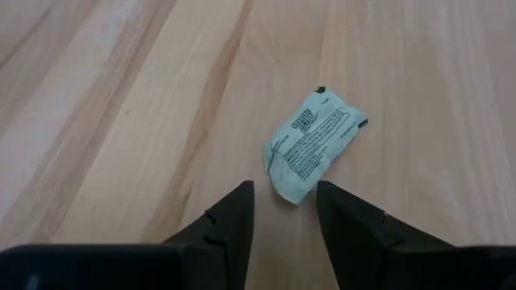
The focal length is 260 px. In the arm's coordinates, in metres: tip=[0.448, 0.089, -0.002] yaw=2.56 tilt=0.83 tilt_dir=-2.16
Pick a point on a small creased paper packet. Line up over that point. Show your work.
Small creased paper packet: pixel (312, 137)
Going straight down, the gripper lands at: (284, 191)
Offset right in the picture ≈ 0.013 m
Offset up in the picture ≈ 0.024 m
Picture right, in the arm's axes = (cos(yaw), sin(yaw)) = (cos(2.56), sin(2.56)) = (-0.836, 0.549)
Picture up, in the arm's axes = (-sin(yaw), cos(yaw)) = (-0.549, -0.836)
Move = offset right × picture right + offset up × picture up = 0.013 × (-0.836, 0.549) + 0.024 × (-0.549, -0.836) = (-0.024, -0.013) m
Goal = tip + move = (0.448, 0.089) + (-0.024, -0.013) = (0.424, 0.076) m
Length of the move = √((-0.024)² + (-0.013)²) = 0.027 m
Already lined up (within 0.02 m)? 0.027 ≥ 0.02, so no
